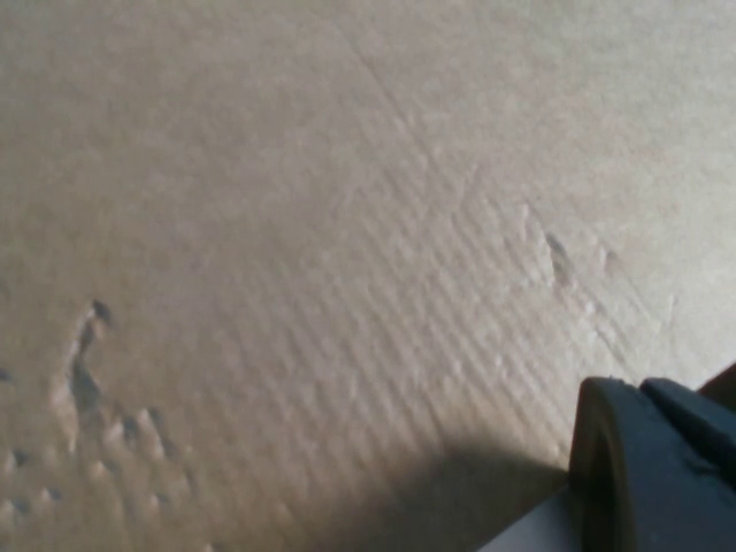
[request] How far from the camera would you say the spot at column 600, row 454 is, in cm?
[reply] ~10.1 cm
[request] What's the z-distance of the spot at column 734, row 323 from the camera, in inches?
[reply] ~5.8 in
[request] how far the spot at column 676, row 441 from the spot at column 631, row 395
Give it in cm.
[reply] ~1.7 cm
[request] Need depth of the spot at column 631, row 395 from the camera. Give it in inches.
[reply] ~4.4 in
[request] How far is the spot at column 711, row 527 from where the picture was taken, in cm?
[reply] ~7.4 cm
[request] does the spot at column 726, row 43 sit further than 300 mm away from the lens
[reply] no
